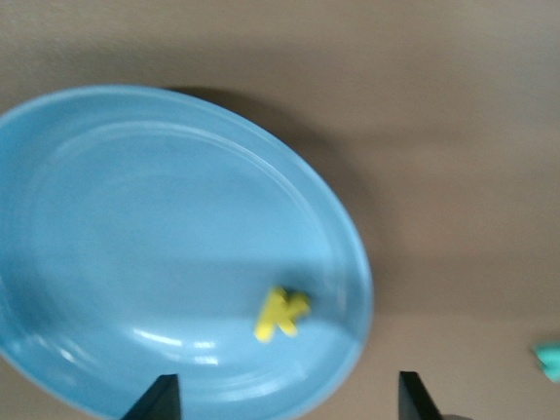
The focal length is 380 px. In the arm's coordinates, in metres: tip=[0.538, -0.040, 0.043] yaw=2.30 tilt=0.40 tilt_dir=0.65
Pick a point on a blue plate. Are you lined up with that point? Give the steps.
Blue plate: at (88, 244)
Going straight down, the gripper lands at: (297, 314)
Offset right in the picture ≈ -0.105 m
Offset up in the picture ≈ 0.042 m
Picture right, in the arm's axes = (cos(yaw), sin(yaw)) = (cos(2.30), sin(2.30)) = (-0.666, 0.746)
Picture up, in the arm's axes = (-sin(yaw), cos(yaw)) = (-0.746, -0.666)
Move = offset right × picture right + offset up × picture up = -0.105 × (-0.666, 0.746) + 0.042 × (-0.746, -0.666) = (0.039, -0.106) m
Goal = tip + move = (0.538, -0.040) + (0.039, -0.106) = (0.577, -0.146) m
Length of the move = √(0.039² + (-0.106)²) = 0.113 m
Lined up (within 0.02 m)? 0.113 ≥ 0.02, so no
